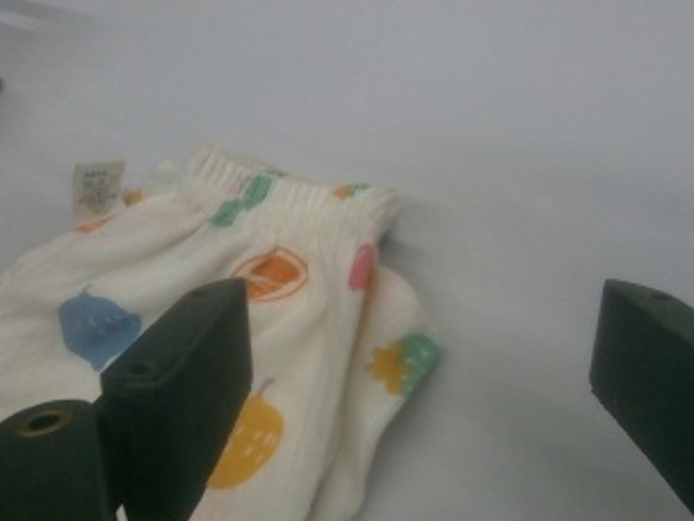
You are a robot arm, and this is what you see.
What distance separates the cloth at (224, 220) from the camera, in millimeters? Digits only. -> 177
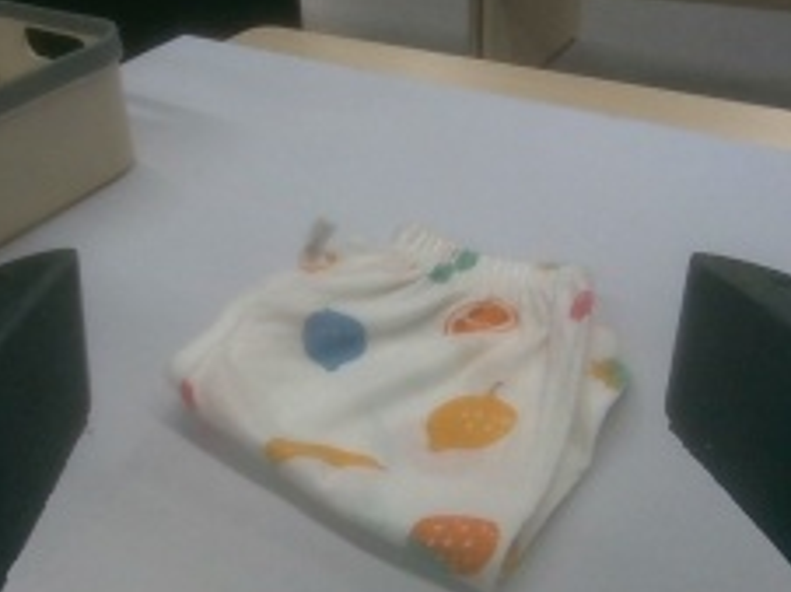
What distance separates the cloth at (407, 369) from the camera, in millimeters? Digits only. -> 305
